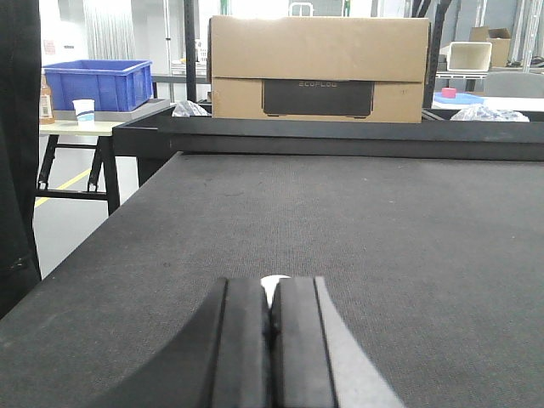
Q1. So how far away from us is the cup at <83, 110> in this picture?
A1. 146.6 cm.

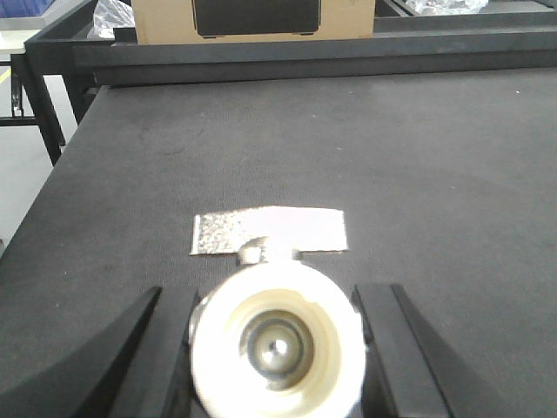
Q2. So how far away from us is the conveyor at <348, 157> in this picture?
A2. 63.9 cm.

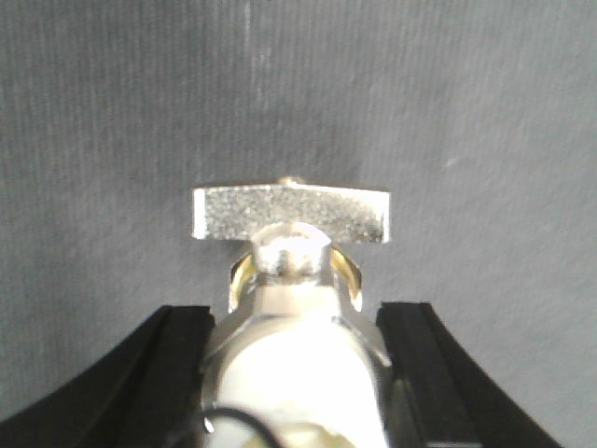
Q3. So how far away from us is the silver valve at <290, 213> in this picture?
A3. 10.6 cm.

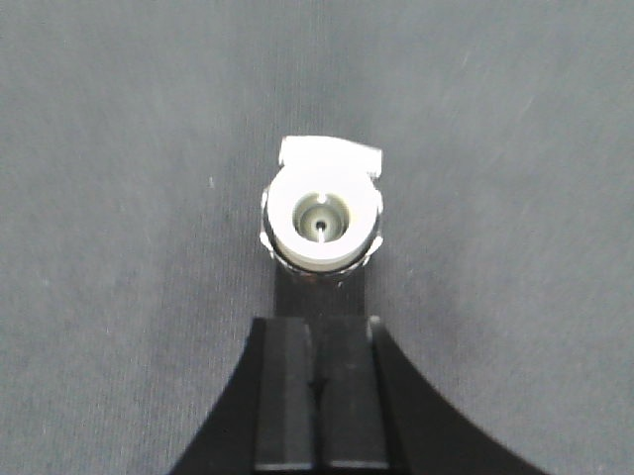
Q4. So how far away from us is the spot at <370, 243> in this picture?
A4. 19.9 cm.

